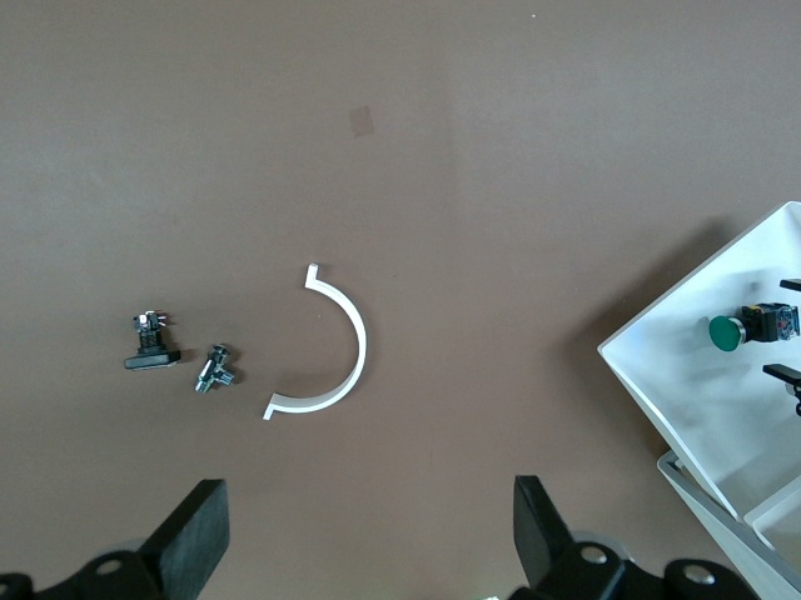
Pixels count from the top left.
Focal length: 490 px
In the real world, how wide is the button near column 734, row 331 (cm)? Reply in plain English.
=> It's about 3.3 centimeters across.
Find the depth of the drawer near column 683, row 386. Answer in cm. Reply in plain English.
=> Roughly 56.0 centimeters.
